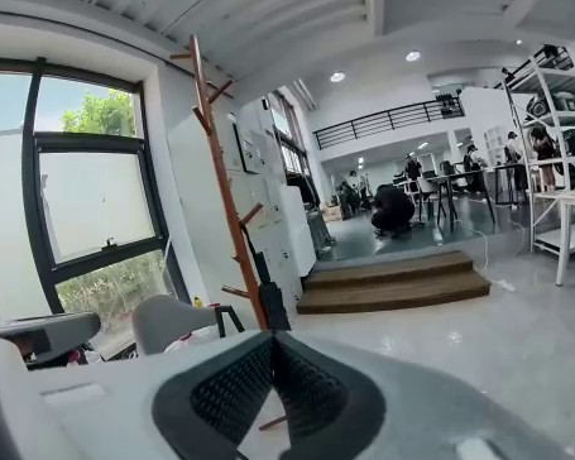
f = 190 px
<question>Judging by depth only, is the stand at pixel 226,190 nearer to the viewer than pixel 402,92? (yes/no)</question>
<answer>Yes</answer>
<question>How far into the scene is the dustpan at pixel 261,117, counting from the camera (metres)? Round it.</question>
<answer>No dustpan in view</answer>
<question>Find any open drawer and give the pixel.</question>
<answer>No open drawer in this image</answer>
